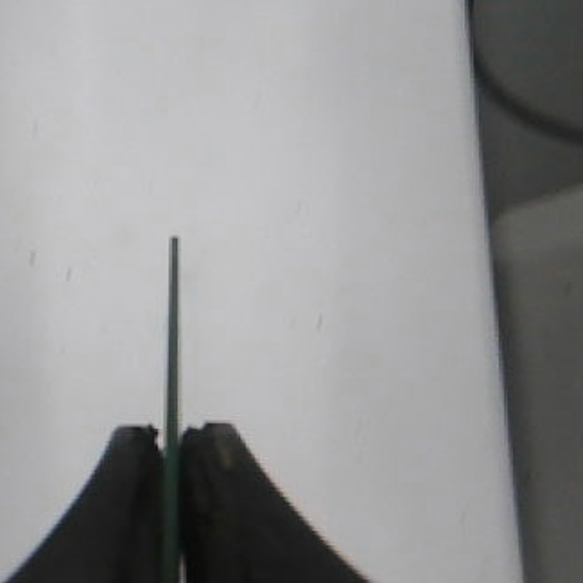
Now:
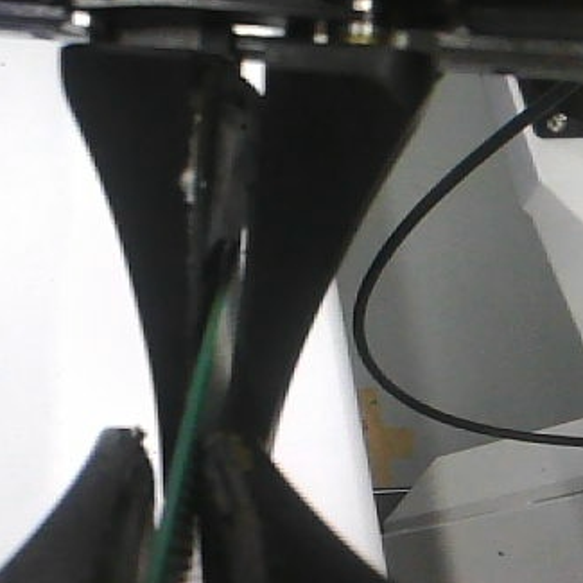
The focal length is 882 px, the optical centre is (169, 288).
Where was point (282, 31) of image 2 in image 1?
out of view
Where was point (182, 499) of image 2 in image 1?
on the gripper
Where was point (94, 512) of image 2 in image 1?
on the gripper
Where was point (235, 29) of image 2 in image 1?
out of view
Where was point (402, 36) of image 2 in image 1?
out of view
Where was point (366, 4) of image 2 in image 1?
out of view
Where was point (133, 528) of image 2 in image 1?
on the gripper
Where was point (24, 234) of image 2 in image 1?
out of view
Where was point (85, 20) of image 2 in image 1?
out of view
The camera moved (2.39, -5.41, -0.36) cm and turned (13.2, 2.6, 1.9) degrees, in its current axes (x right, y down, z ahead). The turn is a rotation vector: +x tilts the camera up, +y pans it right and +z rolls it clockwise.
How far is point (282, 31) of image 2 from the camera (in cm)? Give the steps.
In image 1: out of view, so can't triangulate
Depth ≈ 14.2 cm
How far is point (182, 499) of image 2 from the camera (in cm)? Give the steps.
In image 1: it moves with the camera, so can't triangulate
Depth ≈ 10.7 cm
